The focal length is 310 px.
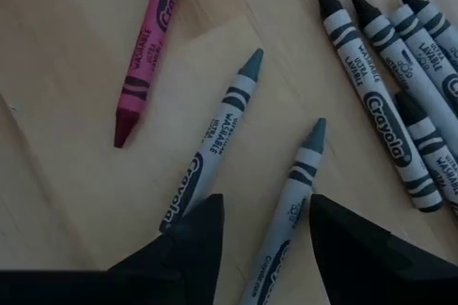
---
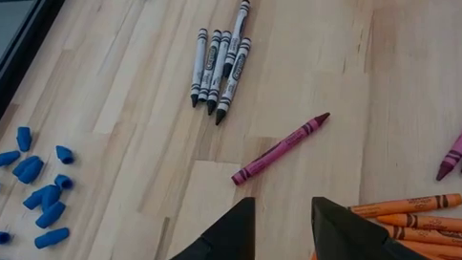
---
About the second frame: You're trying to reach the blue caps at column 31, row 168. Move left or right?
left
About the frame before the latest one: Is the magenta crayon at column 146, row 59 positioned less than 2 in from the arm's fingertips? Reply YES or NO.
NO
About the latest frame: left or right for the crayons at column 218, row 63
left
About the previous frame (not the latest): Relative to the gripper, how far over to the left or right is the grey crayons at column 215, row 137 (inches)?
left 0.7 in
